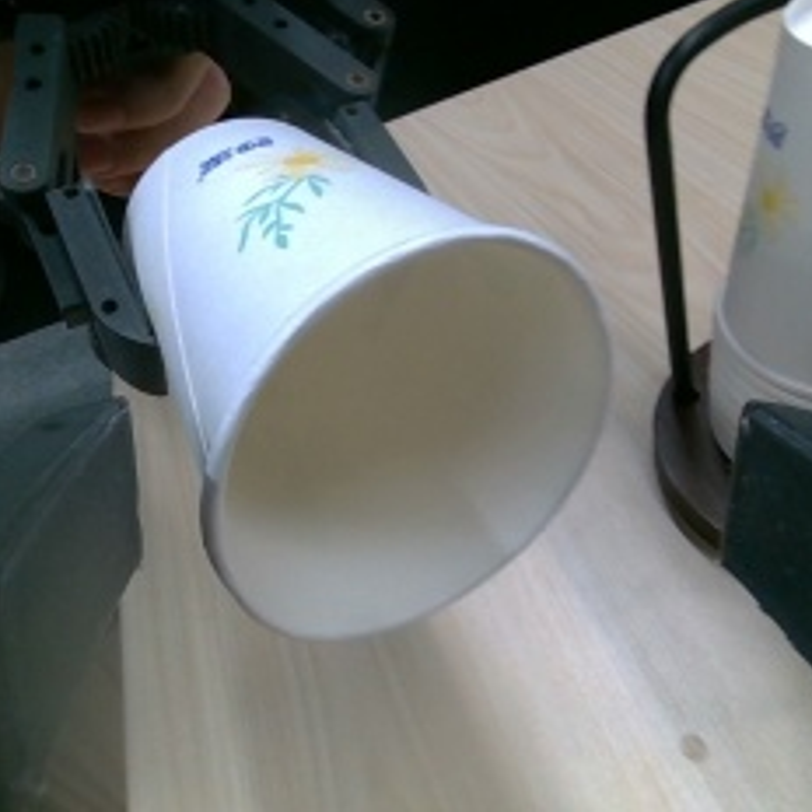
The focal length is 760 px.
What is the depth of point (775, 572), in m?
0.084
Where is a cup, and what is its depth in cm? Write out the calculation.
Position in the image: (407, 509)
Opposite edges: (331, 147), (448, 601)
Size in pixels = √((448 - 331)² + (601 - 147)²) = 469 px
Physical size ≈ 7.7 cm
Distance = focal length × physical size / size in pixels = 760 × 7.7 / 469 = 12.5 cm
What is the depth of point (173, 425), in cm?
33.3
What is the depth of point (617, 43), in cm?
48.8
